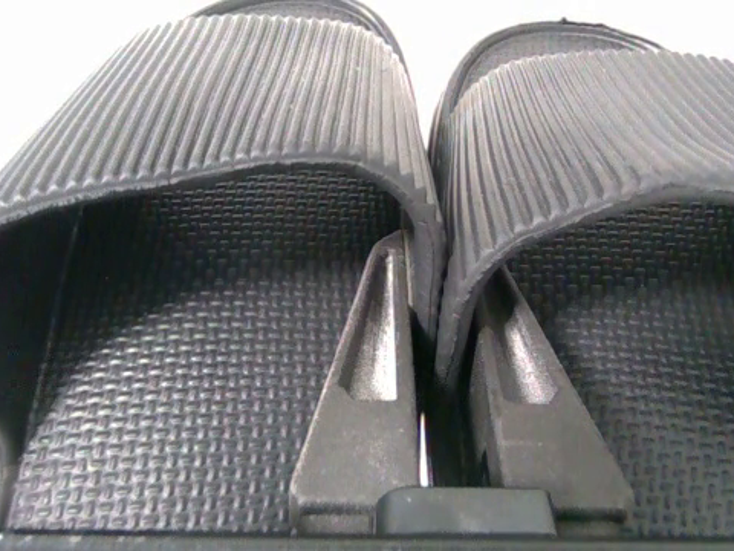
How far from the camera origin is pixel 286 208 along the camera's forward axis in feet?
0.395

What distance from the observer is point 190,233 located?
114 mm

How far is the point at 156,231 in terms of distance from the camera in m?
0.111

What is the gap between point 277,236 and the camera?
0.386 ft

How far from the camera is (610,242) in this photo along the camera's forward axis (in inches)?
3.98

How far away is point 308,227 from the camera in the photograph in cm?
12.0

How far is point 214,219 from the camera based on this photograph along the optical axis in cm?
11.5

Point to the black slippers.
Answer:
[216, 169]
